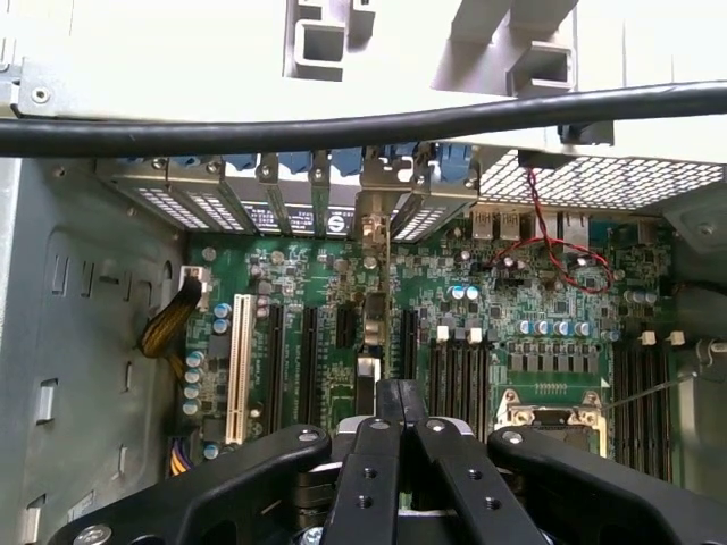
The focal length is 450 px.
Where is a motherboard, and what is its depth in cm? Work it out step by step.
Pixel: (506, 345)
Edge pixels: (188, 333), (658, 350)
Apparent size = sqrt((658 - 188)**2 + (350 - 333)**2) = 470 px
Physical size ~ 30.0 cm
Distance from the camera = focal length * physical size / apparent size = 450 * 30.0 / 470 = 28.7 cm
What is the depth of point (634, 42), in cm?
34.4
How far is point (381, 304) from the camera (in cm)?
21.7
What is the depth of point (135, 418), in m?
0.225
